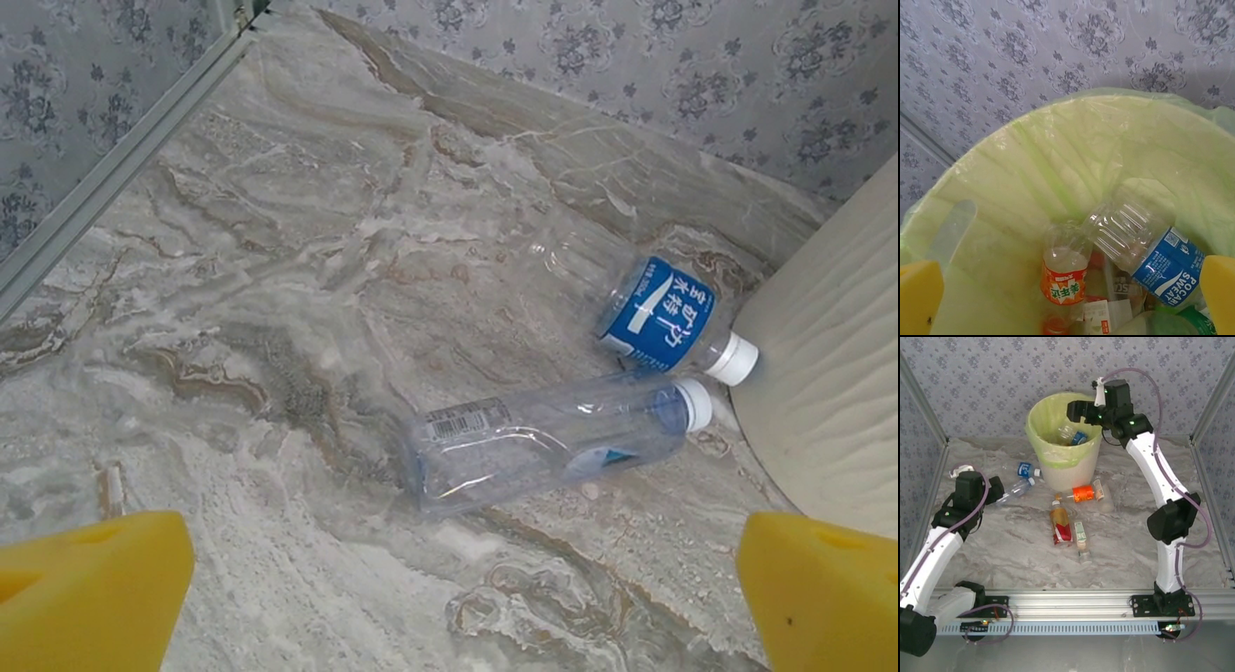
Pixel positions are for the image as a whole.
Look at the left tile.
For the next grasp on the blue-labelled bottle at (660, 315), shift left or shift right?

right

